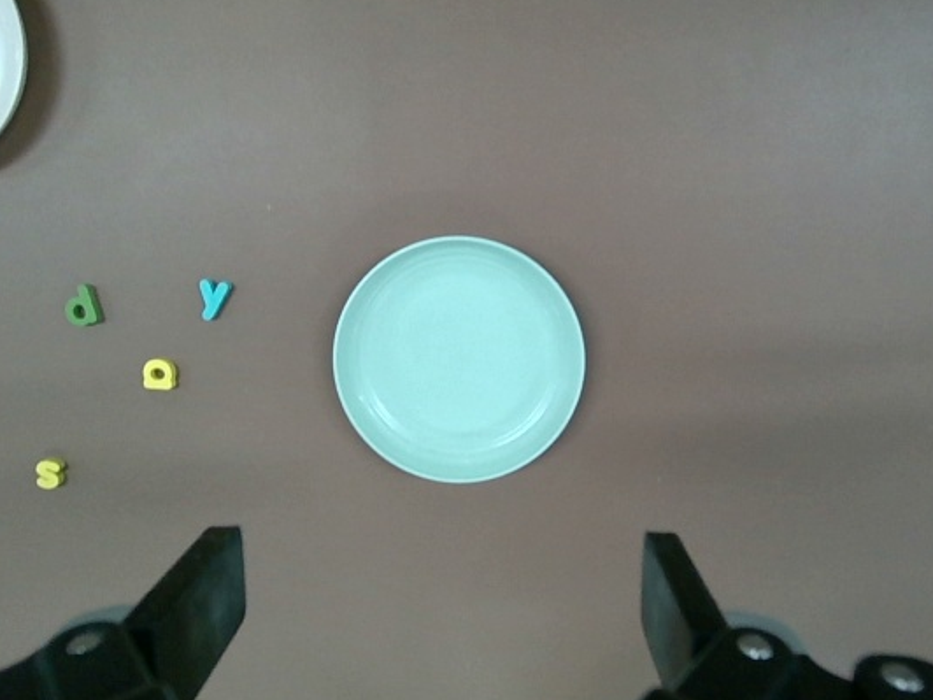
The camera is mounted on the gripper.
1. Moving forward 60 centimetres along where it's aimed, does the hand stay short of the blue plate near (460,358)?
no
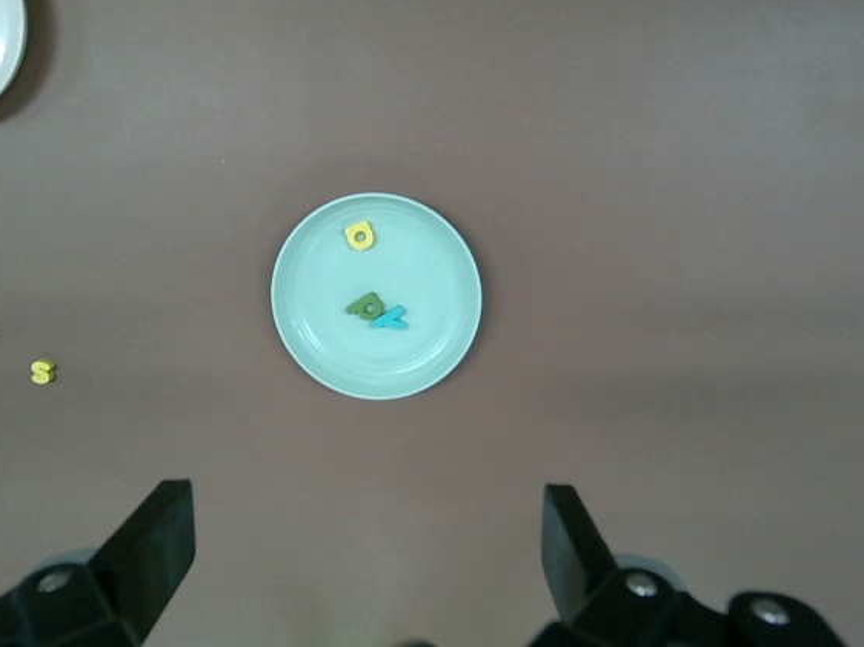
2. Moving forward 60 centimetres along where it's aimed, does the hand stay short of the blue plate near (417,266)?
no
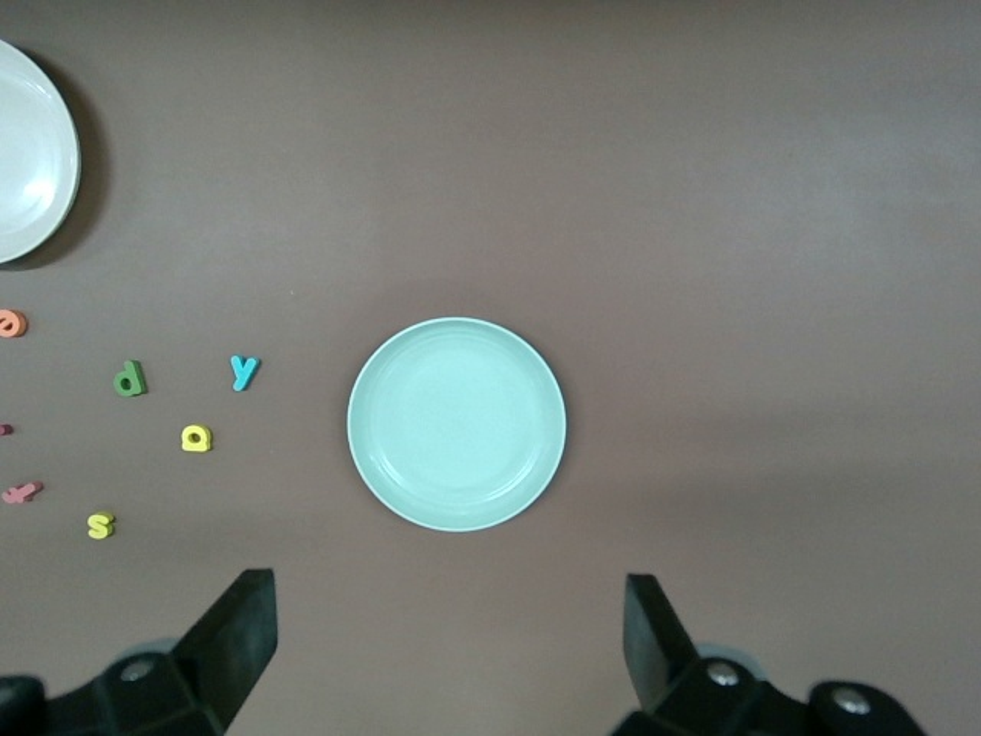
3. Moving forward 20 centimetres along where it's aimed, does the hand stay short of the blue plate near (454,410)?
yes
